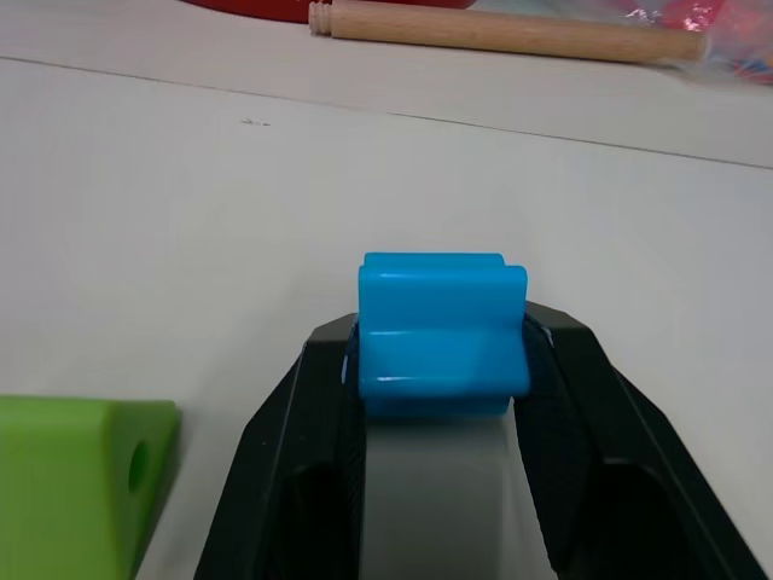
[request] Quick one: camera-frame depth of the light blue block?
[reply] 8.5 cm, roughly.
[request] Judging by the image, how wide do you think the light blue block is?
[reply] It measures about 2.9 cm.
